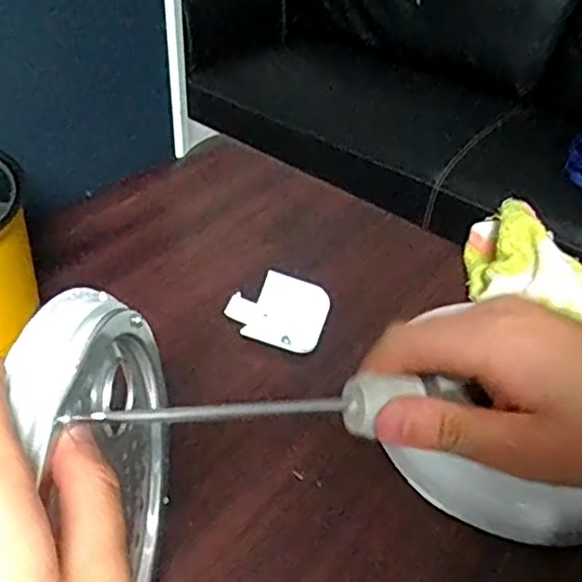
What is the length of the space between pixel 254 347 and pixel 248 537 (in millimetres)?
165

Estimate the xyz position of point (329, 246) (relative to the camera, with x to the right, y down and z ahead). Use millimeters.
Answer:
(36, -43, 631)

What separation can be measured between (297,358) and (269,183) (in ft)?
0.868

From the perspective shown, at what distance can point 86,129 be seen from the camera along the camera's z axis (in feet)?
2.160

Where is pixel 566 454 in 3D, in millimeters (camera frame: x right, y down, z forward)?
(94, 56, 225)

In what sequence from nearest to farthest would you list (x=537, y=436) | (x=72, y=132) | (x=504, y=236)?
(x=537, y=436), (x=504, y=236), (x=72, y=132)

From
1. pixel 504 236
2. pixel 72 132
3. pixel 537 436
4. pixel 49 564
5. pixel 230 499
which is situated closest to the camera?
pixel 49 564

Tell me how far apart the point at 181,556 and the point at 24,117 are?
17.32 inches

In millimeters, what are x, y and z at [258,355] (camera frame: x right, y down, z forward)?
(-26, 51, 523)

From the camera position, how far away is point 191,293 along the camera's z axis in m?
0.582

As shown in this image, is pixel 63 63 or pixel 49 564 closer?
pixel 49 564

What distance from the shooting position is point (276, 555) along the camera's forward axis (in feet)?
1.285

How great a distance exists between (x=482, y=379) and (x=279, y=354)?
29.3cm

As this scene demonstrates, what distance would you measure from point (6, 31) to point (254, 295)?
1.062ft

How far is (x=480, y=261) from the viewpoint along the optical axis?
2.064 ft

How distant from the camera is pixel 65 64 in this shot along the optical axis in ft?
2.056

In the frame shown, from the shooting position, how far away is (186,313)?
565 millimetres

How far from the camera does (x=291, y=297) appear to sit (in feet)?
1.829

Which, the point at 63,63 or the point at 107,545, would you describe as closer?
the point at 107,545

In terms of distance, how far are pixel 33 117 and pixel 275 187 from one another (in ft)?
0.818

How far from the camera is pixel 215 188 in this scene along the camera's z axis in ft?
2.364

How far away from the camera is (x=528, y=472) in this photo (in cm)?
22.8

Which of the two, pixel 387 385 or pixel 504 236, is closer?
pixel 387 385
